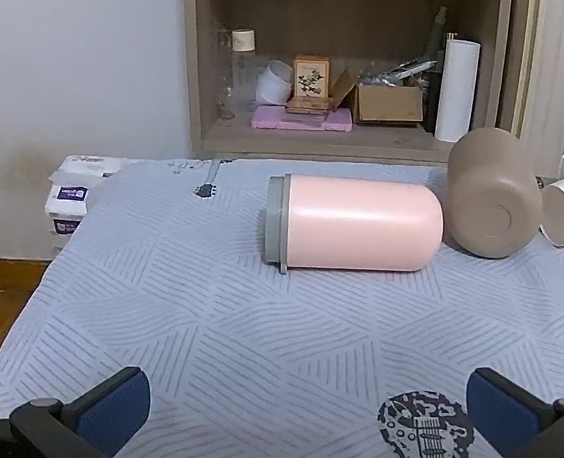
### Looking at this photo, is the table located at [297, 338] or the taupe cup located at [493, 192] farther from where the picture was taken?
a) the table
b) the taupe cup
b) the taupe cup

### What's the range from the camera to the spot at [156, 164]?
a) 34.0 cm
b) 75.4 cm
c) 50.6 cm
c) 50.6 cm

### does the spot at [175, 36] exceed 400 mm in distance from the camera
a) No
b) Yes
b) Yes

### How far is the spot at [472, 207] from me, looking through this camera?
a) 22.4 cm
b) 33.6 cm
b) 33.6 cm

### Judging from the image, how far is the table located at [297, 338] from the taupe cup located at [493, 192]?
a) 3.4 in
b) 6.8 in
b) 6.8 in

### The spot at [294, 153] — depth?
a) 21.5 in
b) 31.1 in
b) 31.1 in

